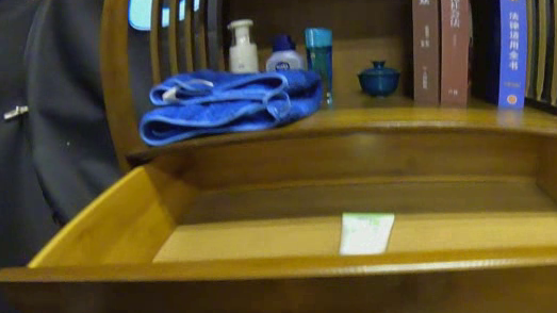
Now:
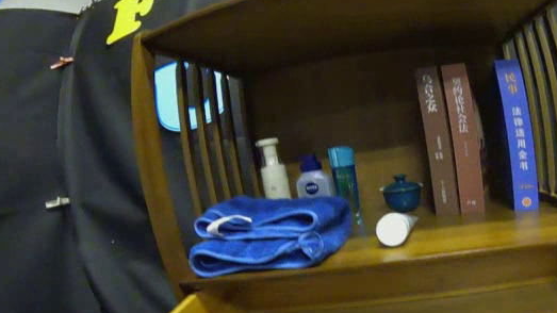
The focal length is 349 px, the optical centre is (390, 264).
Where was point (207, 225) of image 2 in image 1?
[163, 92]
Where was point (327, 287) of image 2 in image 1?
[287, 163]
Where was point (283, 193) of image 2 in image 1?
[251, 69]
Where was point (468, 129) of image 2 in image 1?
[459, 24]
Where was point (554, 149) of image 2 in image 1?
[546, 57]
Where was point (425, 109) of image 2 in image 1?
[416, 1]
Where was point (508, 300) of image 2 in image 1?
[481, 193]
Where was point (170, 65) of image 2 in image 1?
out of view
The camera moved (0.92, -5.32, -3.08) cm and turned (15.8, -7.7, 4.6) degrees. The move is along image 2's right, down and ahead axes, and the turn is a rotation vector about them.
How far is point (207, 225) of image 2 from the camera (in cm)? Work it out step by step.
Match in image 1: (163, 92)
Lens distortion: too large to triangulate
Estimated depth ≈ 38.4 cm
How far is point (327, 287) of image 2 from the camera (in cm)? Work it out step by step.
Match in image 1: (287, 163)
Lens distortion: too large to triangulate
Estimated depth ≈ 48.2 cm
